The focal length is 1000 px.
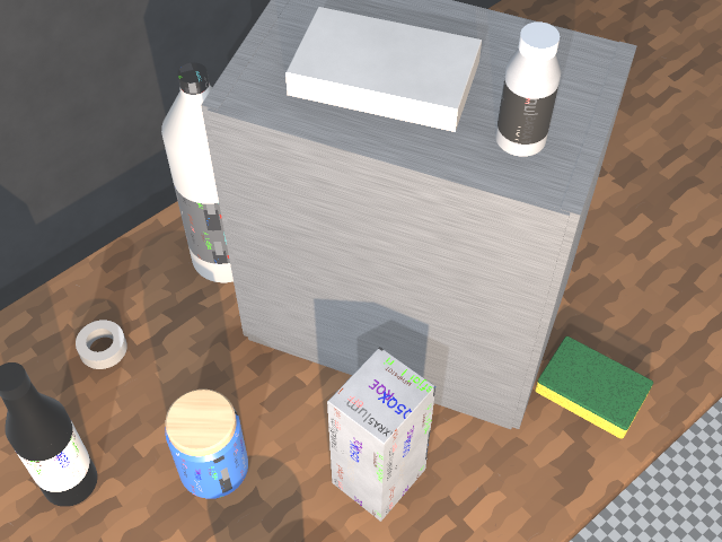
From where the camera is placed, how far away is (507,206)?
2.720 ft

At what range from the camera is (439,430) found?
44.29 inches

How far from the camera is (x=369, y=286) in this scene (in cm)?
100.3

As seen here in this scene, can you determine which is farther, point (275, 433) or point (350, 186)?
point (275, 433)

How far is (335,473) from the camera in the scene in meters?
1.06

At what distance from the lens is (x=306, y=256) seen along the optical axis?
1.00 m

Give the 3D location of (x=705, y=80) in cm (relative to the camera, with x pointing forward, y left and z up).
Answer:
(144.6, -49.9, 27.5)

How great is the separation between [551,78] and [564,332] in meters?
0.48

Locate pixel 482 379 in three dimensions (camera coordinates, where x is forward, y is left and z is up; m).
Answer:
(1.064, -0.129, -0.116)

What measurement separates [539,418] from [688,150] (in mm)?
474

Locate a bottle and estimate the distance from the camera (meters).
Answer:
(529, 92), 0.786 meters

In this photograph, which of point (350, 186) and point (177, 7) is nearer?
point (350, 186)

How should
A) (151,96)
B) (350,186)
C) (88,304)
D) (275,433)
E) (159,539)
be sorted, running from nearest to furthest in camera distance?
(350,186), (159,539), (275,433), (88,304), (151,96)

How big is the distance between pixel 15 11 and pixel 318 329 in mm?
495

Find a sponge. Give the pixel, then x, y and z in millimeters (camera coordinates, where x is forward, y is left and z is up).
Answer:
[593,386], at (1126, -263, -130)

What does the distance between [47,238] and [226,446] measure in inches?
21.61

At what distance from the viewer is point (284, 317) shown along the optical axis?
111.9 centimetres

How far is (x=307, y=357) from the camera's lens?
3.848 feet

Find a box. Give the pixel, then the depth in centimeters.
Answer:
(385, 68), 86.9 centimeters

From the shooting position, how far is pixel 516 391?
3.465 feet
